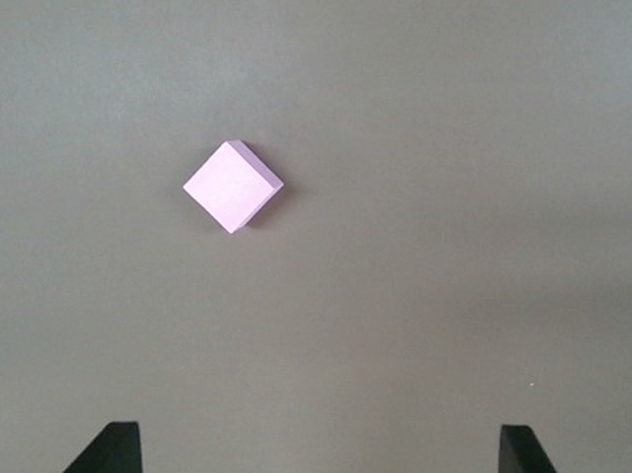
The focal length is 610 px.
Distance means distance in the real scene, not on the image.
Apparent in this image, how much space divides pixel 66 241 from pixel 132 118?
14.8 centimetres

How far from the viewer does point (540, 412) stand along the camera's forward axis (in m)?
0.627

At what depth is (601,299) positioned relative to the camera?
602 mm

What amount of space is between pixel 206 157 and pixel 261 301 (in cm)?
15.8

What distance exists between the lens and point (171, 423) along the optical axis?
67.0 cm

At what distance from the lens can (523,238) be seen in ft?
1.966

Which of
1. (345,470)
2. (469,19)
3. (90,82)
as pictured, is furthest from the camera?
(345,470)

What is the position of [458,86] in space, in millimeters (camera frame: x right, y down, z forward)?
(139, -146, 581)

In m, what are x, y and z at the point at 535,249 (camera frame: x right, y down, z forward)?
(0.222, 0.013, 0.600)

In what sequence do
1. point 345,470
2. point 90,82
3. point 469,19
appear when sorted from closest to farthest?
point 469,19 < point 90,82 < point 345,470

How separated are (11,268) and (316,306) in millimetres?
322

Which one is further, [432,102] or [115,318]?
[115,318]

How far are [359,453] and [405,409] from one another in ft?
0.231

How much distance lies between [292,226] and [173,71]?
193mm

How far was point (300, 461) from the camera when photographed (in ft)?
2.174

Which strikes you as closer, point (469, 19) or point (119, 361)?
point (469, 19)

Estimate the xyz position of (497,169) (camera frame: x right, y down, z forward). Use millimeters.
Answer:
(180, -66, 590)

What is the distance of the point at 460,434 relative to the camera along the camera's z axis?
0.640 meters

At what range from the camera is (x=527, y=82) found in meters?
0.573

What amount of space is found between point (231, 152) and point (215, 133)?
6.7 centimetres

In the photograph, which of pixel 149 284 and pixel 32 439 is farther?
pixel 32 439

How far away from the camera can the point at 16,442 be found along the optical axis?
691mm

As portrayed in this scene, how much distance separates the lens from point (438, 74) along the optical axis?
0.581 m
